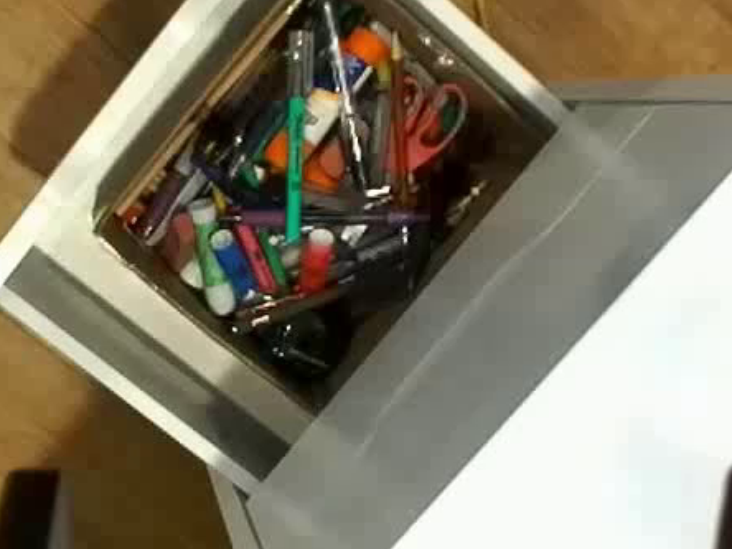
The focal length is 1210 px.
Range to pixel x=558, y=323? around 56.3 cm
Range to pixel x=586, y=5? around 127.5 cm
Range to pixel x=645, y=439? around 53.8 cm
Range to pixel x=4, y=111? around 118.2 cm
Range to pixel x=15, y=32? around 117.7 cm
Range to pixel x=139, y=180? around 76.7 cm
